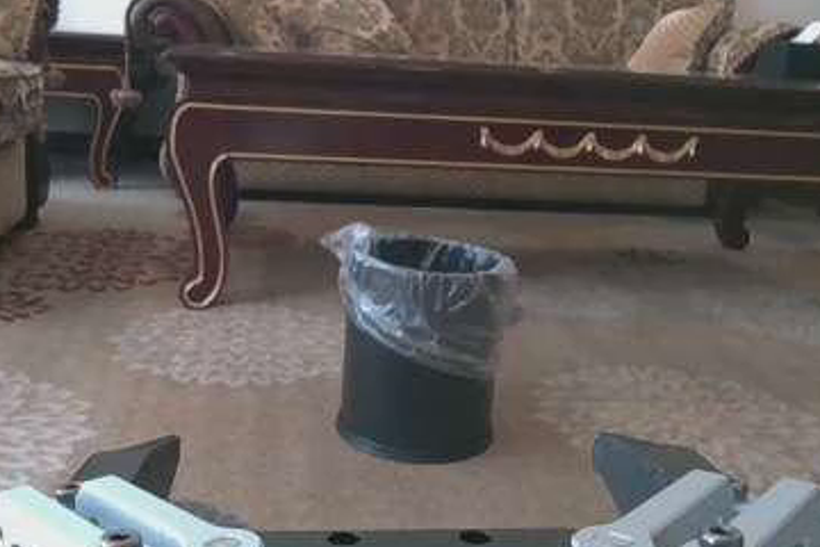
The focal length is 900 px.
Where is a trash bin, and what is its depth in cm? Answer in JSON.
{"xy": [427, 301], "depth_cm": 114.9}
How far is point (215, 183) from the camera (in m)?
1.709
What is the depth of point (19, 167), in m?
2.221
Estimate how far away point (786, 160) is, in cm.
186.8
